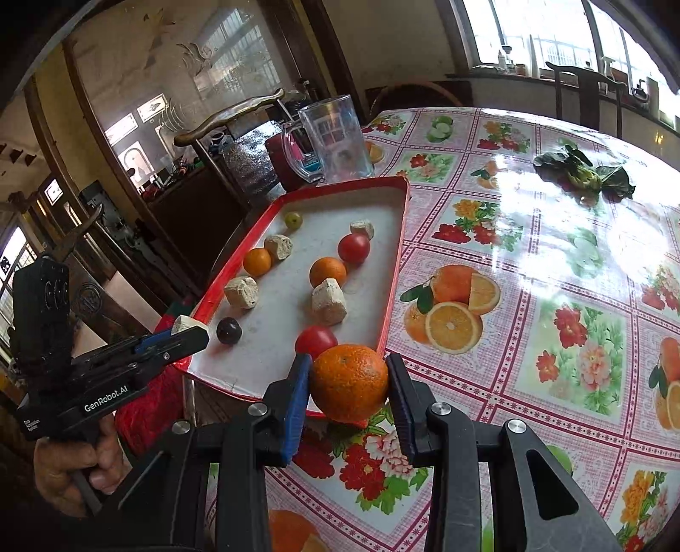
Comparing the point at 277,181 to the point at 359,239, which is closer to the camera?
the point at 359,239

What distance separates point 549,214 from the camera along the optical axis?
9.06 inches

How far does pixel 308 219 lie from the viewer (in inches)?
14.18

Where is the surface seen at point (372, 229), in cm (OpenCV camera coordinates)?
(2.9, -7.0, 28.6)

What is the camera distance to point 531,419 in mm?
123

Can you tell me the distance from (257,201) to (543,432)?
0.850 metres

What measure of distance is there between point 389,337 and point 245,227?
1.384 feet

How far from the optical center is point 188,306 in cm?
68.0

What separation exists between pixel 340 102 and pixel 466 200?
21.4 cm

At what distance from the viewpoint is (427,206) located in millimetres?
306

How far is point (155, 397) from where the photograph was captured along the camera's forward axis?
45.4cm

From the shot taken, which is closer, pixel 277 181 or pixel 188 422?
pixel 188 422

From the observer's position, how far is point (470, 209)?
0.913 ft

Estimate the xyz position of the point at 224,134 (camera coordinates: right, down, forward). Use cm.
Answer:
(-65.2, -84.8, 110.6)

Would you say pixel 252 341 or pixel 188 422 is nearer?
pixel 188 422

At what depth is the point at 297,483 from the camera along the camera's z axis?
144 mm

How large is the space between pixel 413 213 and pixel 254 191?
0.608 m

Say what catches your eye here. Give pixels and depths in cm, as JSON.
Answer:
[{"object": "dimpled orange", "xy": [348, 382], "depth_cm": 9.9}]
